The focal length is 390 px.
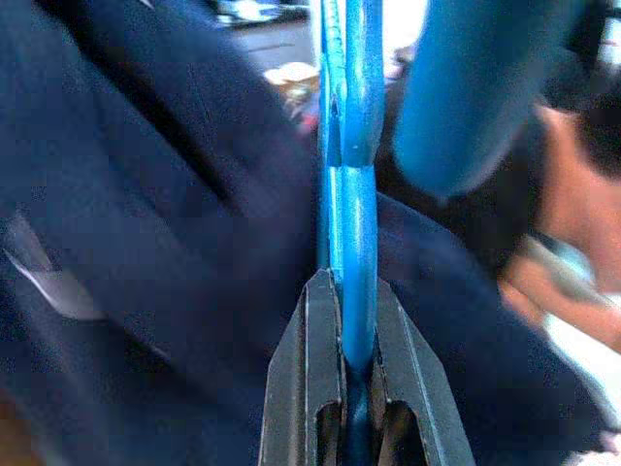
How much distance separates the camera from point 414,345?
0.074m

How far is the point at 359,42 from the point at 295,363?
0.060 metres

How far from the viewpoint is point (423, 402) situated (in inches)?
2.52

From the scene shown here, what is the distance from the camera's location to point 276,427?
62 mm

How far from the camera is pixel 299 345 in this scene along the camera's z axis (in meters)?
0.075

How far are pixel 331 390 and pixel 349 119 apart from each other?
0.157ft

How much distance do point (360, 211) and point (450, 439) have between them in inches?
1.56

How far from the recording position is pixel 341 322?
0.078m

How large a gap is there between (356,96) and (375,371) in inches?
1.96

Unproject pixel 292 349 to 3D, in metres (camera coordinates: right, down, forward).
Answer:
(-0.003, 0.023, 0.074)

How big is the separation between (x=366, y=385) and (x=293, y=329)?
0.057ft

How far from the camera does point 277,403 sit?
6.5 centimetres

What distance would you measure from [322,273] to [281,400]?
34 millimetres

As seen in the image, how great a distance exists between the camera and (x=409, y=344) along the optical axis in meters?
0.074

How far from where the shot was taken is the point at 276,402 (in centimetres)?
6.5

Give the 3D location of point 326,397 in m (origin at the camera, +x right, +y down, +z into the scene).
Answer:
(0.003, 0.028, 0.064)

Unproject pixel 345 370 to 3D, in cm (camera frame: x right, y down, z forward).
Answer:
(0.7, 2.5, 7.1)

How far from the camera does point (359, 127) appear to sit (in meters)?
0.072
